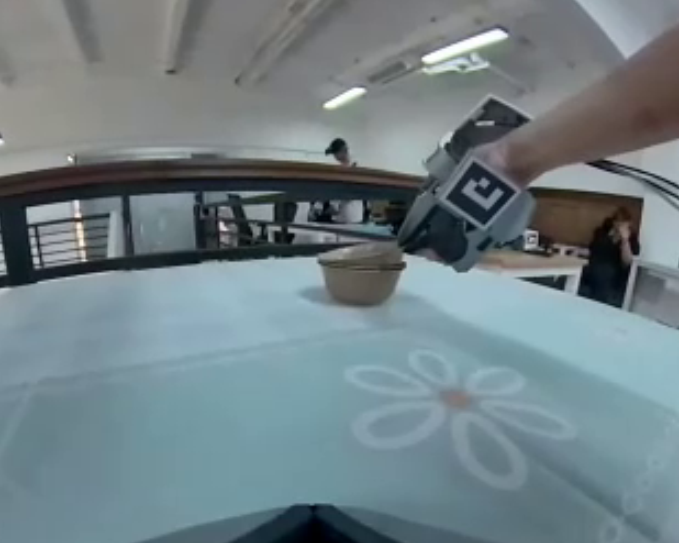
Prompt: So how far away from us is point (x=486, y=67) in this picture? Reply in plain English.
Response: Point (x=486, y=67) lies at roughly 154 inches from the camera.

Prompt: Is point (x=176, y=317) nearer to the point the photo was taken from than point (x=45, y=278)? Answer yes or no.
Response: Yes

Prompt: What's the depth to point (x=561, y=436)? Reply in plain English.
Response: From where the picture was taken, point (x=561, y=436) is about 7 inches away.

Prompt: Does the gap between the lens and point (x=423, y=84) exceed 100 inches? Answer yes or no.
Response: Yes

Prompt: Give an estimate of the distance between point (x=176, y=317) and point (x=561, y=436). Reply in plain English.
Response: In the real scene, point (x=176, y=317) and point (x=561, y=436) are separated by 15 inches, point to point.

Prompt: I'd like the distance from the camera to point (x=7, y=304). Reply in plain English.
Response: Along the camera's viewing axis, point (x=7, y=304) is 15 inches out.

Prompt: How far off is point (x=486, y=67) from point (x=7, y=304)? Reply in plain English.
Response: Taking depth into account, point (x=7, y=304) and point (x=486, y=67) are 196 inches apart.

